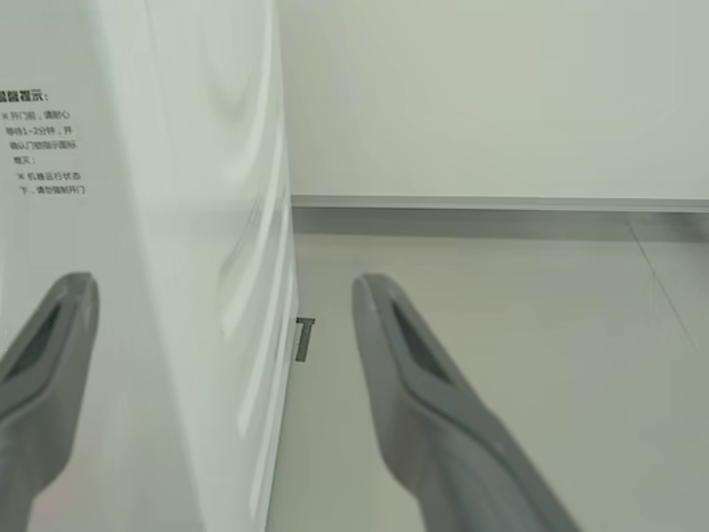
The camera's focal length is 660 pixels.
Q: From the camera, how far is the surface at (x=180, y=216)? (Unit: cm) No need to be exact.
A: 32cm
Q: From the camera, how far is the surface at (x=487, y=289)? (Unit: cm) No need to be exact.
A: 95cm
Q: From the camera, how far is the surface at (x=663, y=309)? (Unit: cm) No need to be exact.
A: 91cm
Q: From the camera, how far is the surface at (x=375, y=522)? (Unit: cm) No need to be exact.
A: 63cm
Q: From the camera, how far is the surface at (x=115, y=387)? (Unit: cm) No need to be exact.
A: 32cm
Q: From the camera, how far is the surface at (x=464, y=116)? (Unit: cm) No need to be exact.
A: 91cm
